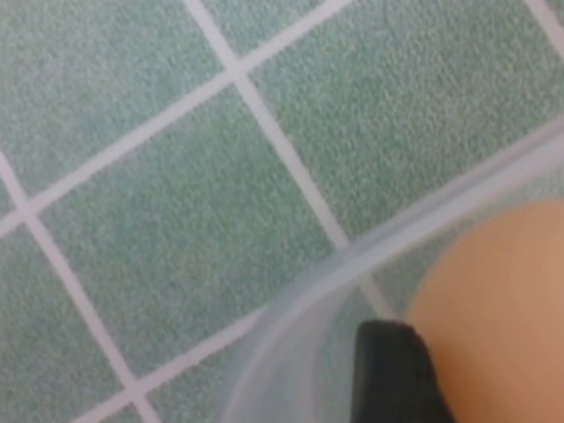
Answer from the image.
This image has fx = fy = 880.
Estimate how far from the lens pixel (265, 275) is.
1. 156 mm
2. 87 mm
1

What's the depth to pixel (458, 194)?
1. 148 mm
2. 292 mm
1

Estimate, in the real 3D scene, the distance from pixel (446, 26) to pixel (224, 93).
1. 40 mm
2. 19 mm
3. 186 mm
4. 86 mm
1

